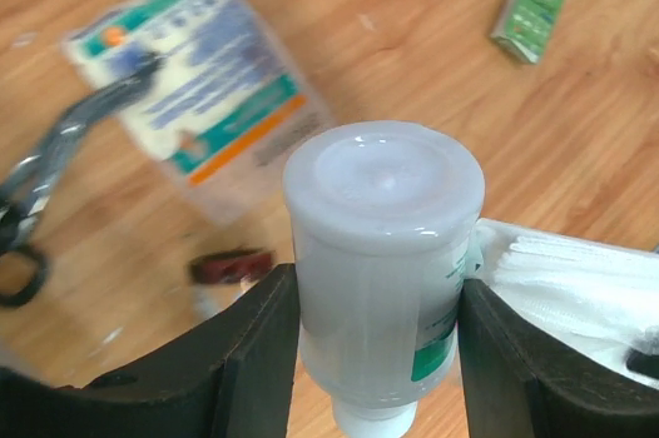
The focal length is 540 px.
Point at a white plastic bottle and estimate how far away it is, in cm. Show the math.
Location: (383, 179)
Opposite edges: (300, 290), (462, 275)
Size in pixels = √((462 − 300)² + (290 − 275)²) = 163 px
Actual size ≈ 3.8 cm
Depth = focal length × actual size / size in pixels = 540 × 3.8 / 163 = 12.6 cm
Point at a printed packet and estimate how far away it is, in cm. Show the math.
Location: (232, 109)
Opposite edges: (135, 140), (274, 36)
Size in pixels = √((274 − 135)² + (140 − 36)²) = 174 px
Actual size ≈ 9.4 cm
Depth = focal length × actual size / size in pixels = 540 × 9.4 / 174 = 29.2 cm
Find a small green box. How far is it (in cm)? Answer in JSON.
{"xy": [528, 19], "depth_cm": 35.3}
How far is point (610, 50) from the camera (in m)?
0.409
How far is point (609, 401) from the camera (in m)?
0.066
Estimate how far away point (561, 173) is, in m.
0.395
